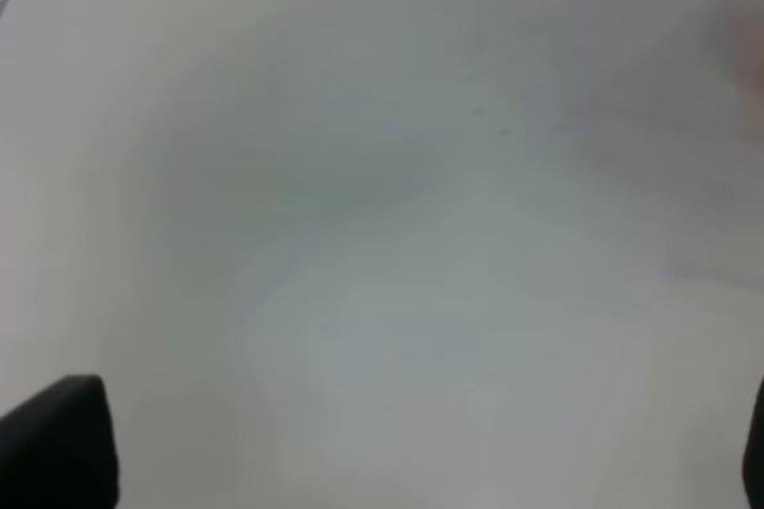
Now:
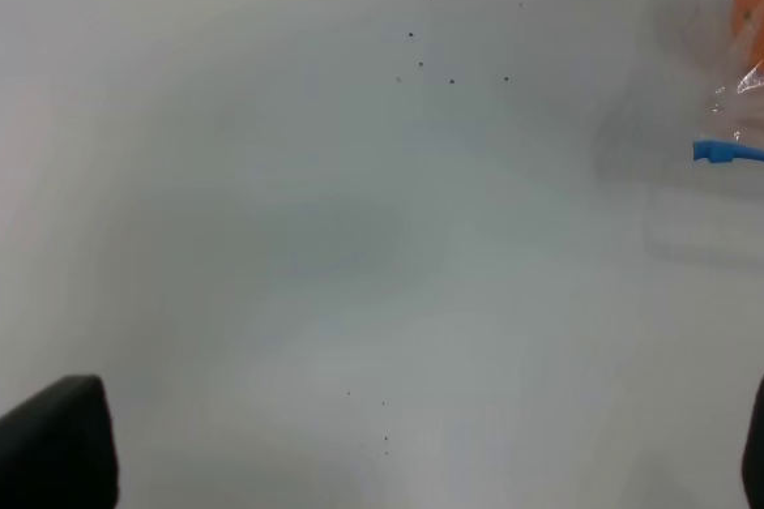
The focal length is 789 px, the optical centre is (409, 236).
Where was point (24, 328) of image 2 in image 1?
hidden
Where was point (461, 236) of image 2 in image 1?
[514, 319]
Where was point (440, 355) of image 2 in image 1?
[496, 447]
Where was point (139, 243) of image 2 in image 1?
[199, 332]
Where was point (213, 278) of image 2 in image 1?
[271, 368]
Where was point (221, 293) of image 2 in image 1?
[279, 382]
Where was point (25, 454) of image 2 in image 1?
on the gripper
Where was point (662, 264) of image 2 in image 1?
[720, 346]
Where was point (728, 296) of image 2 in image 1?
out of view
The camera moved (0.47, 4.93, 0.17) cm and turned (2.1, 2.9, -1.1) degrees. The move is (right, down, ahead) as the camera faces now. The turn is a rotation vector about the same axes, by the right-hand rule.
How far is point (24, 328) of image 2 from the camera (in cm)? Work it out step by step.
Same point in image 1: hidden, so can't triangulate
Estimated depth ≈ 31.5 cm
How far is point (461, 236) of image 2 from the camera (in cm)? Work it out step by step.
Same point in image 1: (514, 319)
Lens distortion: small
Without the rotation = (514, 319) rotated by (-2.1, -2.9, 1.1) degrees = (472, 349)
Parallax in y = 349 - 236 = 113 px
Pixels from centre = 349 - 236 = 113 px
Depth = (focal length * move down - pixels from centre * move ahead) / parallax = (789 * 4.93 - 113 * 0.17) / 113 = (3889.77 - 19.21) / 113 = 3870.56 / 113 = 34.3 cm
